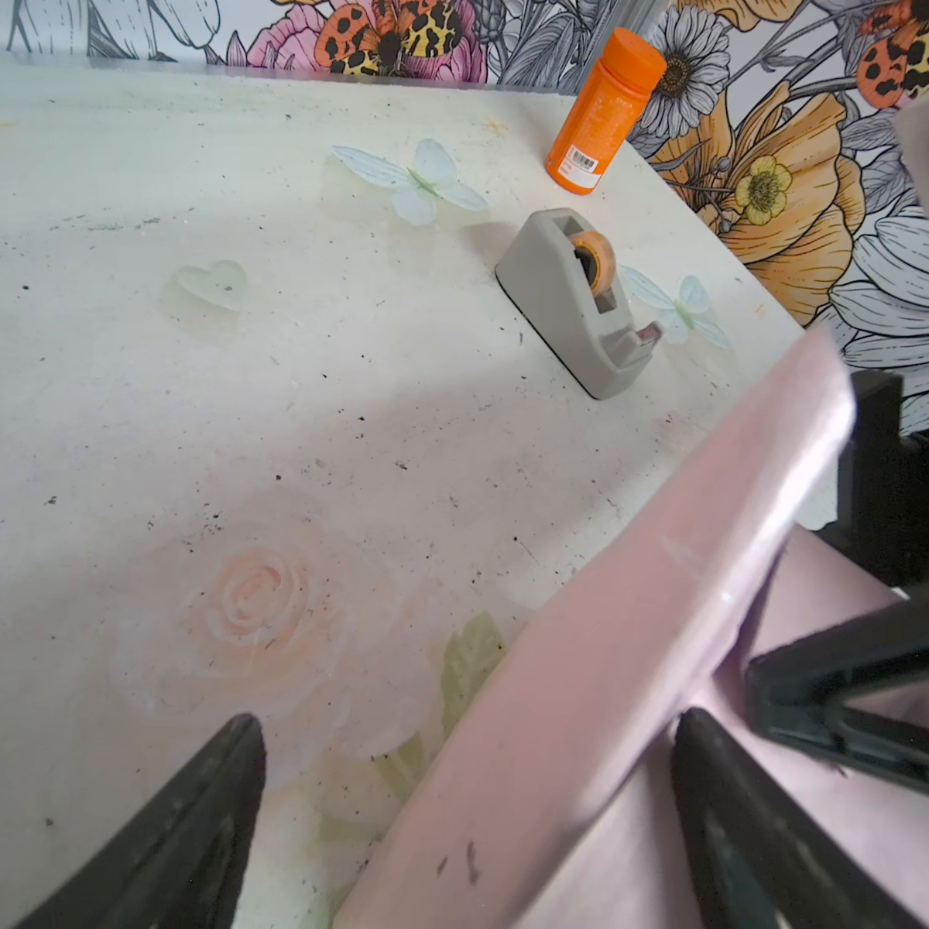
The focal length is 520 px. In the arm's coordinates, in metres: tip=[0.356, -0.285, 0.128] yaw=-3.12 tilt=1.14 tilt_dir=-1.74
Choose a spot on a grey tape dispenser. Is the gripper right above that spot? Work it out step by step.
Grey tape dispenser: pixel (584, 306)
Going straight down, the gripper lands at: (341, 803)
Offset right in the image ≈ 0.111 m
Offset up in the image ≈ 0.249 m
Image right, in the arm's axes = (cos(yaw), sin(yaw)) = (cos(-3.12), sin(-3.12)) = (-1.000, -0.022)
Image up, in the arm's axes = (-sin(yaw), cos(yaw)) = (0.022, -1.000)
Move = offset right · image right + offset up · image up = 0.111 · (-1.000, -0.022) + 0.249 · (0.022, -1.000) = (-0.106, -0.251) m
New position = tip + move = (0.356, -0.285) + (-0.106, -0.251) = (0.250, -0.536) m
Distance to move = √((-0.106)² + (-0.251)²) = 0.272 m
Lined up (within 0.02 m)? 0.272 ≥ 0.02, so no
